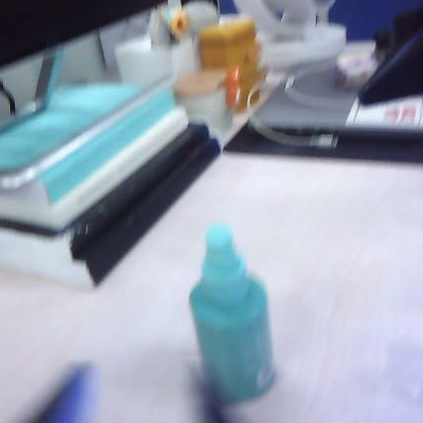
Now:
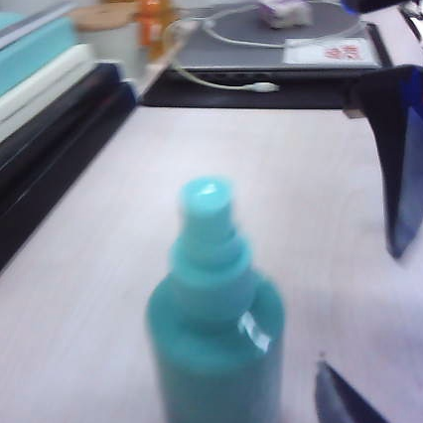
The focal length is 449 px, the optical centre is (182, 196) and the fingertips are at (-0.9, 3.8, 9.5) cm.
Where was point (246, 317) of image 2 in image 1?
[243, 301]
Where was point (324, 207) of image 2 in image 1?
[349, 241]
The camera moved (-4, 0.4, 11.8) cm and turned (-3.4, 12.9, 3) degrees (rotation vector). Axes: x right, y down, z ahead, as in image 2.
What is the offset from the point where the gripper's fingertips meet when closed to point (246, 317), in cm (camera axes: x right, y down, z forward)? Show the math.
Match in image 1: (243, 301)
Lens distortion: small
Corrected for the turn = (243, 301) rotated by (3.4, -12.9, -3) degrees = (146, 272)
Shift in x = 146 - 246 = -100 px
Pixels from centre = 146 - 182 = -36 px
Depth = (focal length × move right - pixels from centre × move ahead) / shift = (449 × (-4) - (-36) × 11.8) / (-100) = (-1796 - (-424.8)) / (-100) = -1371.2 / (-100) = 13.7 cm
Right of the camera = (x - centre x) × depth / focal length = (246 - 182) × 13.7 / 449 = 2.0 cm
Down from the camera = (y - centre y) × depth / focal length = (317 - 196) × 13.7 / 449 = 3.7 cm
From the fingertips = (right, down, depth) - fingertips = (2.0, 3.7, 13.7) - (-0.9, 3.8, 9.5) = (2.9, -0.1, 4.2) cm
If I closed now, would that point be between the fingertips? no
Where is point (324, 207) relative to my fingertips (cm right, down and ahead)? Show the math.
Match in image 1: (349, 241)
Lens distortion: small
Corrected for the turn = (349, 241) rotated by (3.4, -12.9, -3) degrees = (242, 207)
Shift in x = 242 - 324 = -82 px
Pixels from centre = 242 - 182 = 60 px
Depth = (focal length × move right - pixels from centre × move ahead) / shift = (449 × (-4) - 60 × 11.8) / (-82) = (-1796 - 708) / (-82) = -2504 / (-82) = 30.5 cm
Right of the camera = (x - centre x) × depth / focal length = (324 - 182) × 30.5 / 449 = 9.6 cm
Down from the camera = (y - centre y) × depth / focal length = (207 - 196) × 30.5 / 449 = 0.7 cm
From the fingertips = (right, down, depth) - fingertips = (9.6, 0.7, 30.5) - (-0.9, 3.8, 9.5) = (10.5, -3.1, 21.0) cm
If I closed now, would that point be between the fingertips? no
